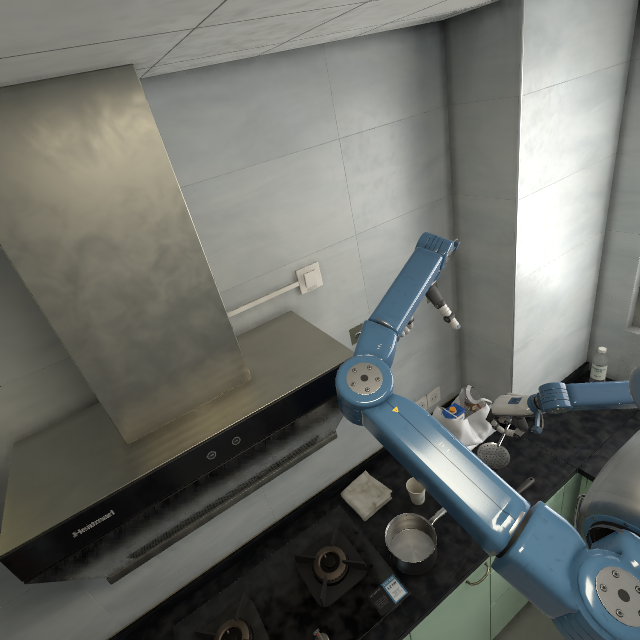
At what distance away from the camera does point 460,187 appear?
147.9 centimetres

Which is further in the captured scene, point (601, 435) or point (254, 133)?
point (601, 435)

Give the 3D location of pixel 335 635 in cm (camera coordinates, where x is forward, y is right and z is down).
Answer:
(126.8, 4.9, 99.9)

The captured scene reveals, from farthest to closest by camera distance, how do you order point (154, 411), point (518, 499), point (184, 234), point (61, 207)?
point (154, 411) → point (184, 234) → point (61, 207) → point (518, 499)

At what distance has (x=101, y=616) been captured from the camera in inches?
51.98

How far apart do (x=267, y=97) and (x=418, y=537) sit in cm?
153.9

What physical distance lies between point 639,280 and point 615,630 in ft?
5.344

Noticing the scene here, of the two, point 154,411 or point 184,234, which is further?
point 154,411

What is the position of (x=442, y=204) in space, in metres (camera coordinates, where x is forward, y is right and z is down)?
(1.520, 0.465, -0.438)

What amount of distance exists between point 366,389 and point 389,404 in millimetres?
50

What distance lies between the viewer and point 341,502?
1.677 meters

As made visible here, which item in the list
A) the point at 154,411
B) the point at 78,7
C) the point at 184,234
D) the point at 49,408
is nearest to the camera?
the point at 78,7

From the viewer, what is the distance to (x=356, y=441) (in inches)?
67.32

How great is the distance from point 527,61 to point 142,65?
1.028 meters

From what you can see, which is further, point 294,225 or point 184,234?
point 294,225

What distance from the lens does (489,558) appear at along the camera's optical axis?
1479 mm

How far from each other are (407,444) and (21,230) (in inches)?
29.76

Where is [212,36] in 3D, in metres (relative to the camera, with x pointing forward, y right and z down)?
(0.628, -0.168, -0.444)

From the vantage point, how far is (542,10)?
1.098m

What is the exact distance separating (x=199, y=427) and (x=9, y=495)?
41.2 cm

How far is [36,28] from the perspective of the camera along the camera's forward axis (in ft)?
1.254

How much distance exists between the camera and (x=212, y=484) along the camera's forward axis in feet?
3.295

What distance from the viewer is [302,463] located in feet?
5.187
